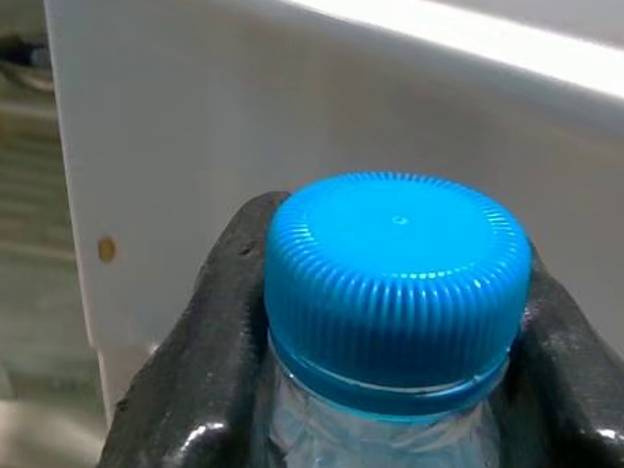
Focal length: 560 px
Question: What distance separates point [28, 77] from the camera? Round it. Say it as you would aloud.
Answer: fifty centimetres

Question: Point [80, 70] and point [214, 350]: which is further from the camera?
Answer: point [80, 70]

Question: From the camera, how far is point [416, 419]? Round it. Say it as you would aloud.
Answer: six centimetres

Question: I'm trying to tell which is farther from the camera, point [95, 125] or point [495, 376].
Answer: point [95, 125]

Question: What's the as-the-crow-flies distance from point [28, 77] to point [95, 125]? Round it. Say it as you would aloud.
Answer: thirty-two centimetres

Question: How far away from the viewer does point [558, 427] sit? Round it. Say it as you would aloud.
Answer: six centimetres

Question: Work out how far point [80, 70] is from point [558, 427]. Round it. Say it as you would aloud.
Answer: twenty-three centimetres

